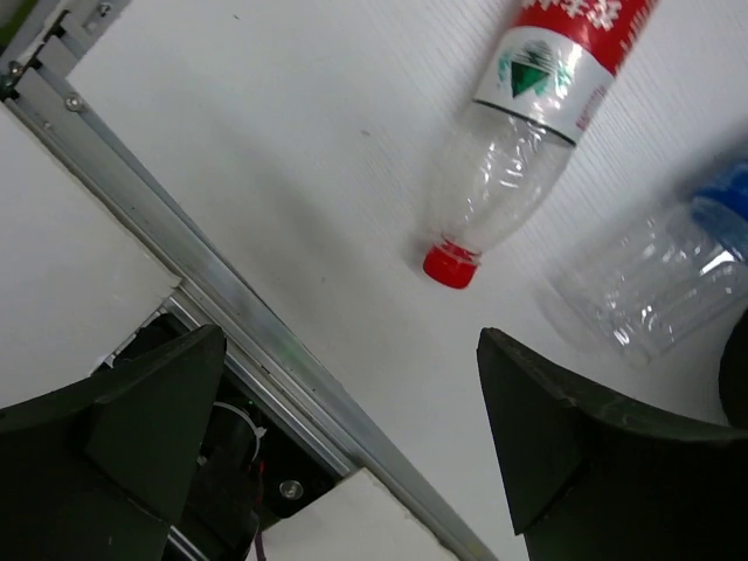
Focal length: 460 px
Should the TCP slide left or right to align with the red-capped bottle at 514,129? I'd say right.
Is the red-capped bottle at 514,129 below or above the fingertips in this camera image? In the camera image, the red-capped bottle at 514,129 is above the fingertips.
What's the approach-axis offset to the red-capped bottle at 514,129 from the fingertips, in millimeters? It's 175 millimeters.
